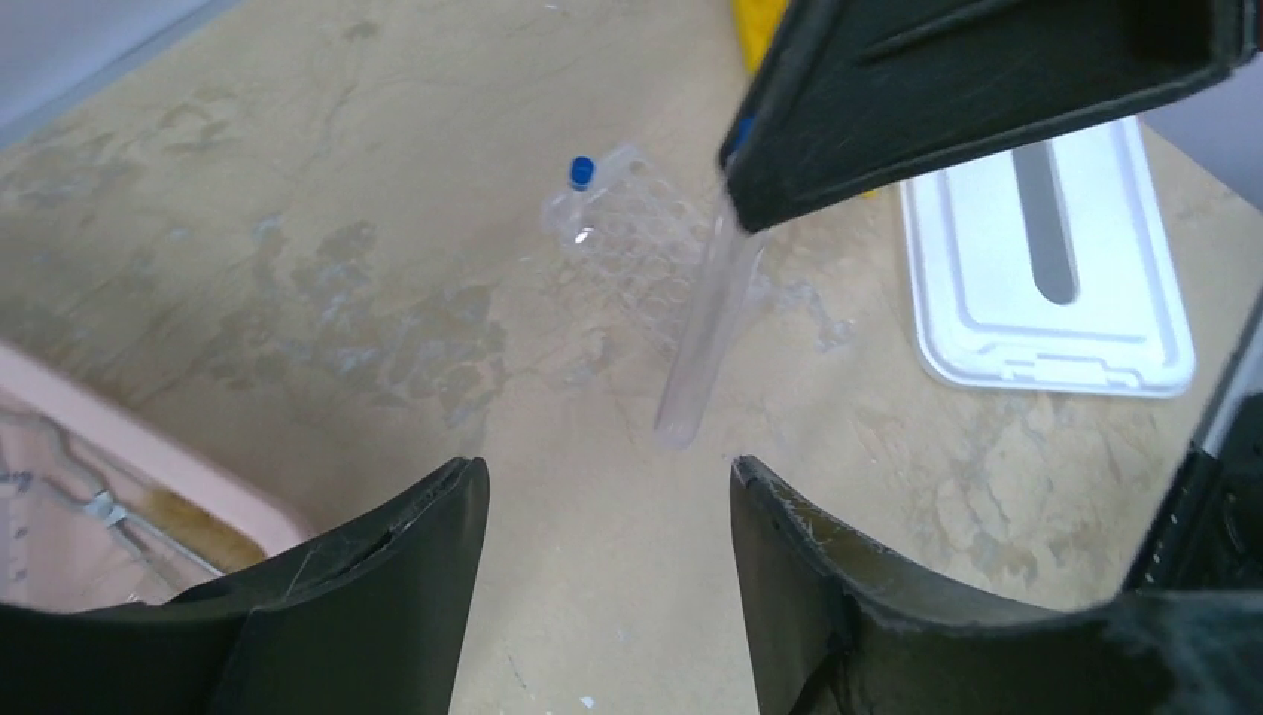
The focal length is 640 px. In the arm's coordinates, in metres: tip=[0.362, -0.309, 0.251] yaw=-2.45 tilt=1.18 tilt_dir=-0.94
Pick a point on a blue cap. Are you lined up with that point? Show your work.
Blue cap: at (581, 167)
Going straight down, the gripper lands at: (566, 545)
Error right in the picture ≈ -0.005 m, after correcting for the viewing angle (in raw pixels, the point is right of the landing spot)
Error up in the picture ≈ 0.184 m
Picture right, in the arm's axes = (cos(yaw), sin(yaw)) = (cos(-2.45), sin(-2.45)) = (-0.770, -0.638)
Picture up, in the arm's axes = (-sin(yaw), cos(yaw)) = (0.638, -0.770)
Move = error right * picture right + error up * picture up = -0.005 * (-0.770, -0.638) + 0.184 * (0.638, -0.770) = (0.121, -0.138) m
Goal = tip + move = (0.362, -0.309) + (0.121, -0.138) = (0.483, -0.447) m
Length of the move = sqrt(0.121^2 + (-0.138)^2) = 0.184 m
Lined up (within 0.02 m)? 0.184 >= 0.02, so no
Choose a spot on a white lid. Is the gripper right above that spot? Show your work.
White lid: at (1046, 291)
Going straight down, the gripper lands at: (566, 545)
Error right in the picture ≈ 0.329 m
Error up in the picture ≈ 0.177 m
Picture right, in the arm's axes = (cos(yaw), sin(yaw)) = (cos(-2.45), sin(-2.45)) = (-0.770, -0.638)
Picture up, in the arm's axes = (-sin(yaw), cos(yaw)) = (0.638, -0.770)
Move = error right * picture right + error up * picture up = 0.329 * (-0.770, -0.638) + 0.177 * (0.638, -0.770) = (-0.140, -0.346) m
Goal = tip + move = (0.362, -0.309) + (-0.140, -0.346) = (0.222, -0.655) m
Length of the move = sqrt((-0.140)^2 + (-0.346)^2) = 0.373 m
Lined up (within 0.02 m)? 0.373 >= 0.02, so no
